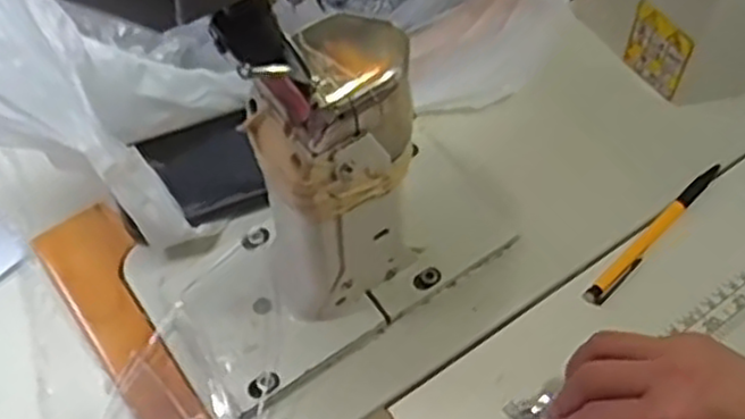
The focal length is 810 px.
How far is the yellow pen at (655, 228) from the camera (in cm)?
51.8
